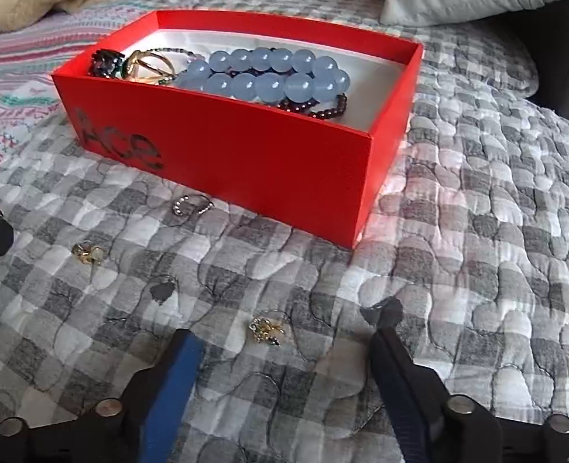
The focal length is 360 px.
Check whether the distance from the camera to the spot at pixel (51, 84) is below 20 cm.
No.
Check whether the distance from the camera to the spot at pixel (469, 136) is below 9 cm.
No.
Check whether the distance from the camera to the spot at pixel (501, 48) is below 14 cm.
No.
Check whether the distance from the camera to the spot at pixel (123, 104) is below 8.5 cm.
No.
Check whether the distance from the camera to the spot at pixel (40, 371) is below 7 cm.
No.
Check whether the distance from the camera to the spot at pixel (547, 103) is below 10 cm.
No.
